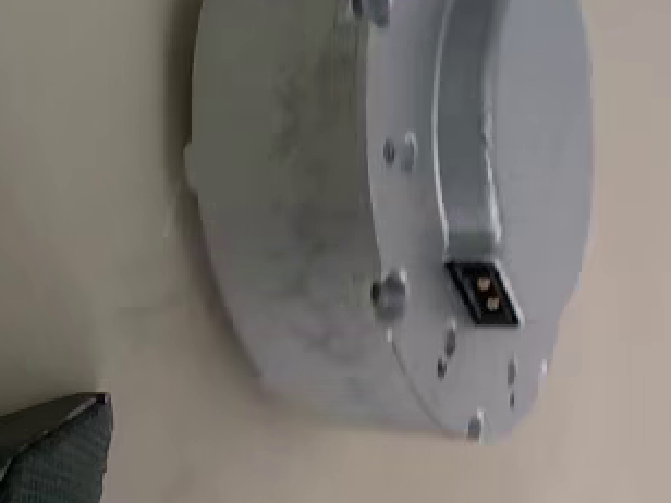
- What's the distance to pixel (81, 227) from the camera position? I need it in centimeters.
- ~10.0 cm
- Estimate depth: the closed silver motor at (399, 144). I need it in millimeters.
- ~110 mm
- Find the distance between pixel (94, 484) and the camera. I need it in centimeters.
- ~9.1 cm
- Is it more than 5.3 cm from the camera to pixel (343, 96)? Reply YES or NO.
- YES
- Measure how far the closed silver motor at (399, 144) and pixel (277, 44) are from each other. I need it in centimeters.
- ~2.0 cm
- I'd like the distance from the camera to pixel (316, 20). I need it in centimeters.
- ~10.9 cm
